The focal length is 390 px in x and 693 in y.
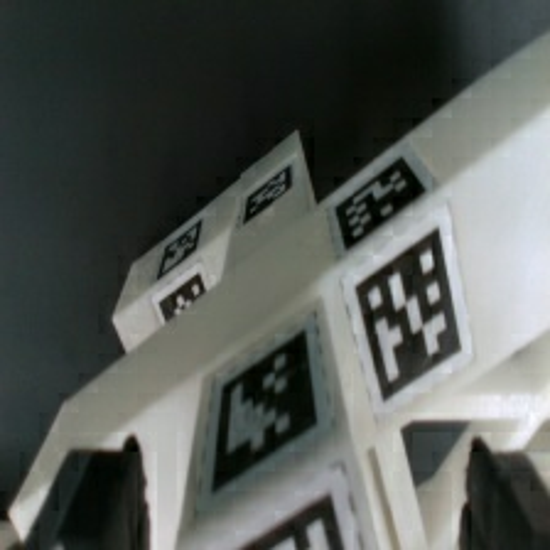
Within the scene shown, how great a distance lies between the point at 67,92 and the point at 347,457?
6.72 inches

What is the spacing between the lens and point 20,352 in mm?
206

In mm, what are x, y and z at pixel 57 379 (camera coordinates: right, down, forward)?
(-119, 33, 209)

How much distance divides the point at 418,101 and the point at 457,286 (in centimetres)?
10.5

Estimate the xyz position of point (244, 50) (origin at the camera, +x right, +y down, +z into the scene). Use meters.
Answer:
(-0.016, -0.056, 0.177)

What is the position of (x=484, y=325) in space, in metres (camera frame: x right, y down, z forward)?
(0.050, 0.007, 0.094)

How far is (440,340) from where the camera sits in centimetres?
9.4

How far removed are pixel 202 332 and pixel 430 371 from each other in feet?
0.196

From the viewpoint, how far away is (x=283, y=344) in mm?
87

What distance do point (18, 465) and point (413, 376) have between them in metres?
0.224

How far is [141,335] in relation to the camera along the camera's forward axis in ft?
0.546

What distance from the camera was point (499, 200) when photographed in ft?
0.290

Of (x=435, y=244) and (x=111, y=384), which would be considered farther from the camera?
(x=111, y=384)

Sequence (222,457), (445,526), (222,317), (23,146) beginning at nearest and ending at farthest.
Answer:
(222,457) → (222,317) → (445,526) → (23,146)

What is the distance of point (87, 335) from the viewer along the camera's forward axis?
20.5 cm

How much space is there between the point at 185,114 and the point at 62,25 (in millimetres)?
57

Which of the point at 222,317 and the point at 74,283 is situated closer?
the point at 222,317

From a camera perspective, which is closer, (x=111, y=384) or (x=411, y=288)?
(x=411, y=288)

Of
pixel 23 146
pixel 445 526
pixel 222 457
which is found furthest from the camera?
pixel 23 146

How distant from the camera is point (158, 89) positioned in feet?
0.590

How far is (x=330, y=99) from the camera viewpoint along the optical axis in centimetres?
18.2

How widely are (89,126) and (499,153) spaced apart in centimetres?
17.0

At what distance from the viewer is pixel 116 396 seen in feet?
0.360
